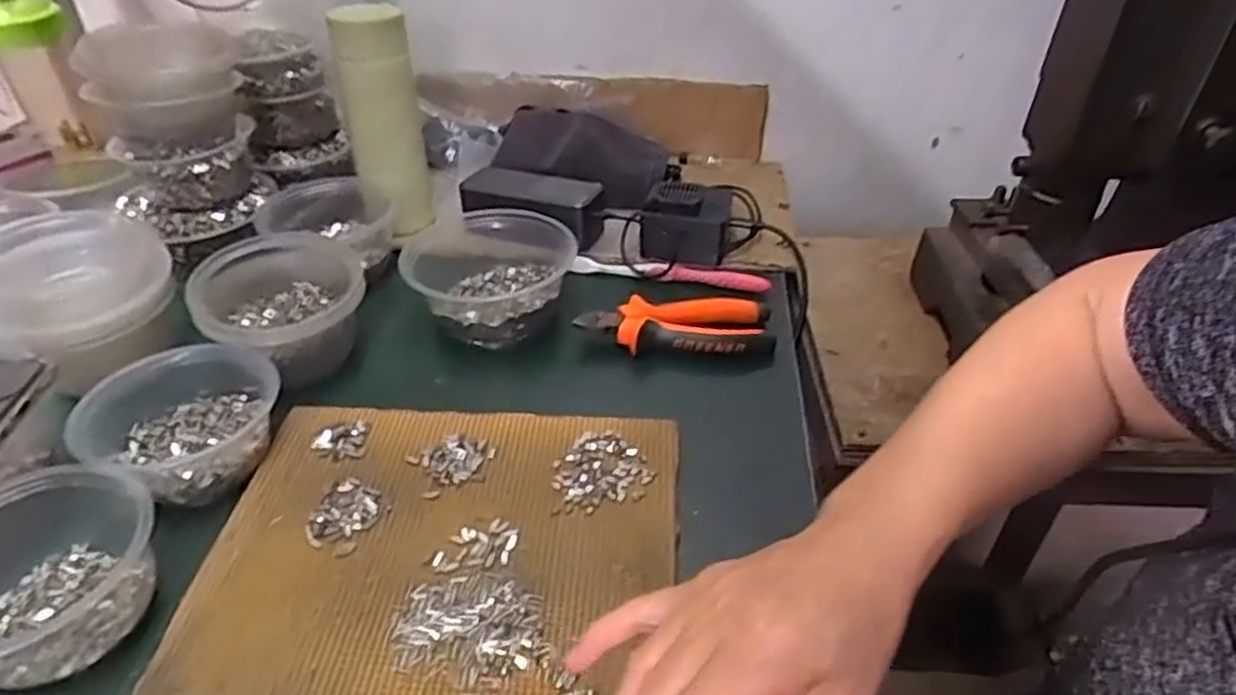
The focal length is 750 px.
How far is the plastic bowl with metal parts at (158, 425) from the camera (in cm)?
48.7
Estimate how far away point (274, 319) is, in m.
0.532
